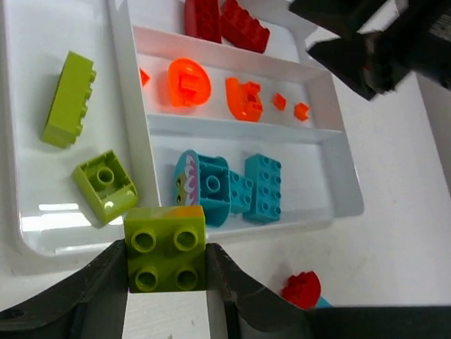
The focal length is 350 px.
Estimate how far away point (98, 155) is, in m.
0.28
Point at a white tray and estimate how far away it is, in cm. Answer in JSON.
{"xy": [111, 27], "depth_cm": 31.7}
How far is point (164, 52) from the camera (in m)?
0.33
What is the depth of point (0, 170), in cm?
24.7
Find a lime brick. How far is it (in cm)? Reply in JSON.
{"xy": [163, 236], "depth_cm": 14.0}
